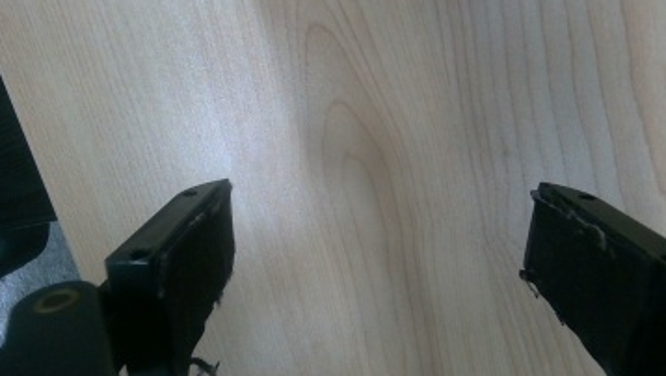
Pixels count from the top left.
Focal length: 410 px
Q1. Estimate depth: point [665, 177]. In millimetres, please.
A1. 158 mm

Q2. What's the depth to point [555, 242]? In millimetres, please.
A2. 88 mm

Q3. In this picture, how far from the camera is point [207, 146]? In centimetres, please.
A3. 16.3 cm

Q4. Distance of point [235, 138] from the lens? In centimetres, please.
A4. 16.2 cm

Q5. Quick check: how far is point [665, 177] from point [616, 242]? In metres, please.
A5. 0.122 m

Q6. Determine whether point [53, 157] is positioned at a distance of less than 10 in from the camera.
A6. yes

